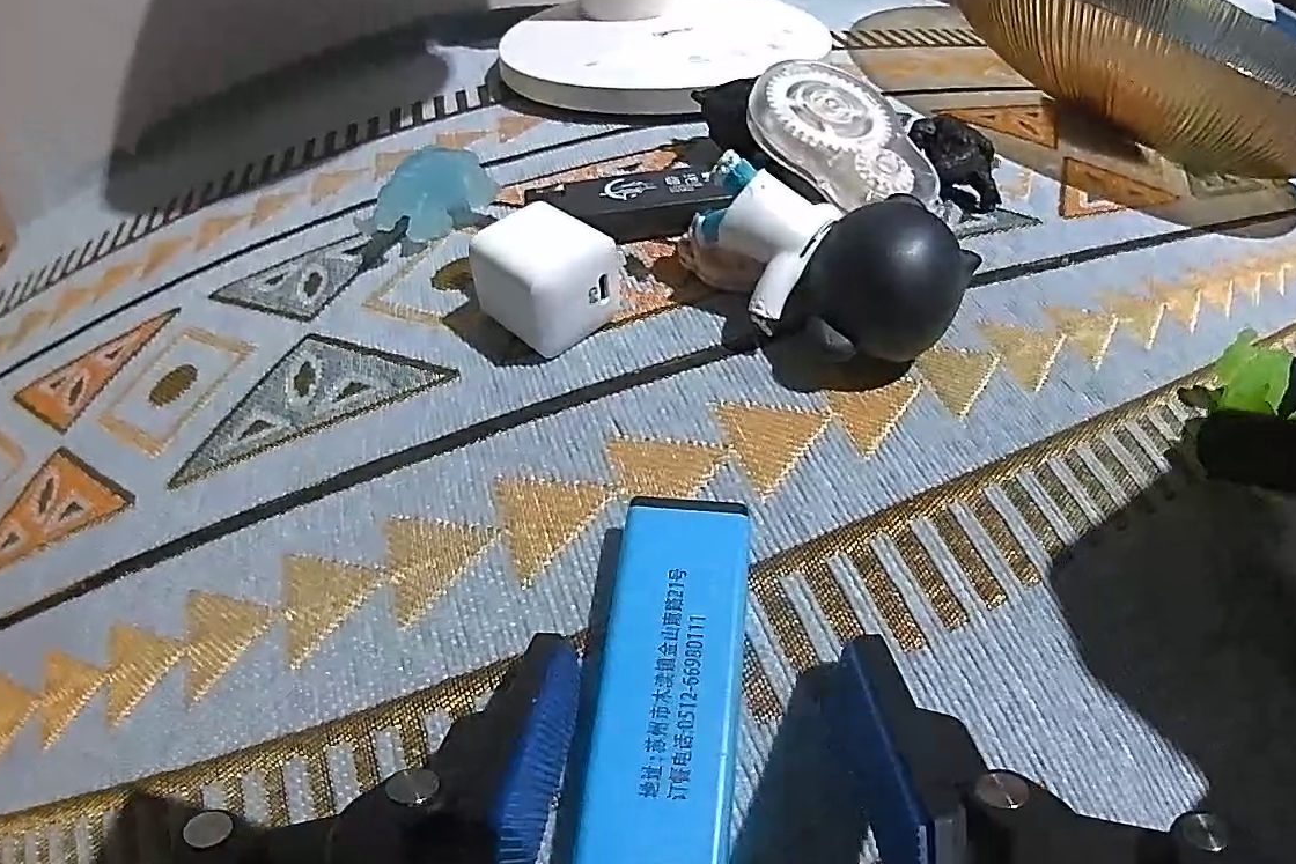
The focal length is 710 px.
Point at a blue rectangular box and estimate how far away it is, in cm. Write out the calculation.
Location: (668, 715)
Edges: (594, 717), (739, 732)
Span in pixels = sqrt((739 - 594)^2 + (732 - 717)^2) = 146 px
True span: about 2.4 cm
Depth = focal length * true span / span in pixels = 710 * 2.4 / 146 = 11.7 cm
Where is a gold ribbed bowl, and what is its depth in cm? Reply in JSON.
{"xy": [1148, 56], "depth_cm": 19.6}
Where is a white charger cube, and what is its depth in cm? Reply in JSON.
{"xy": [542, 275], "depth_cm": 15.6}
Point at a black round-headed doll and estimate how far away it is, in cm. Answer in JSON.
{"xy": [876, 275], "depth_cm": 15.2}
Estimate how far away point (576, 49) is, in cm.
27.3
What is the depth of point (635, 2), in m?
0.290
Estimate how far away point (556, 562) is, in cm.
14.0
